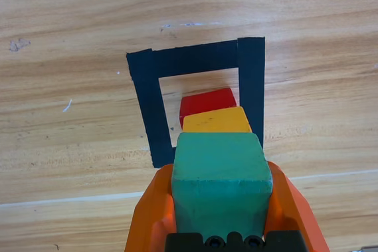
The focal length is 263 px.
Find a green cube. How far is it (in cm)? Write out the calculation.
Pixel: (219, 183)
Edges: (172, 186), (272, 186)
Span in pixels = 272 - 172 = 100 px
Actual span ≈ 4.1 cm
Depth = focal length * actual span / span in pixels = 263 * 4.1 / 100 = 10.8 cm
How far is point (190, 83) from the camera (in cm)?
20.6
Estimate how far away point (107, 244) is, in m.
0.305
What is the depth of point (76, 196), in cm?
26.7
